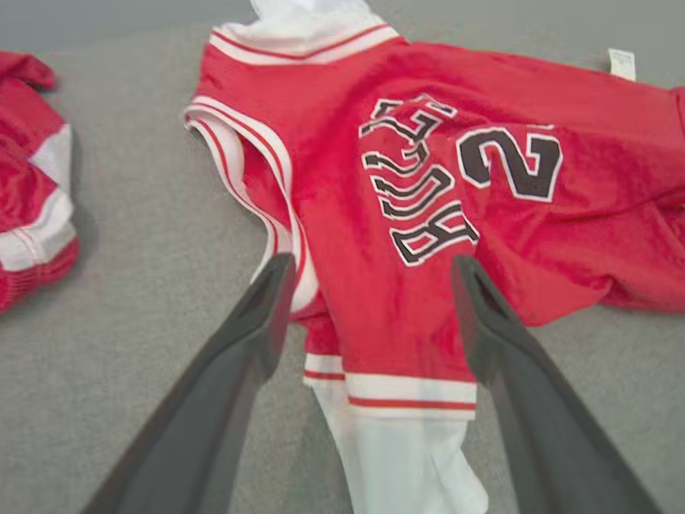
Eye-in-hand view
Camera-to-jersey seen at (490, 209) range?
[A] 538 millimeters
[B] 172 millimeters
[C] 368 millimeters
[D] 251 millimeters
D
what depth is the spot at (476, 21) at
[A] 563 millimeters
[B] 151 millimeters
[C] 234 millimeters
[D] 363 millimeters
D
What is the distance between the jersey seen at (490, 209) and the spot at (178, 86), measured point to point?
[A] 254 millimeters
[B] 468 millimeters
A
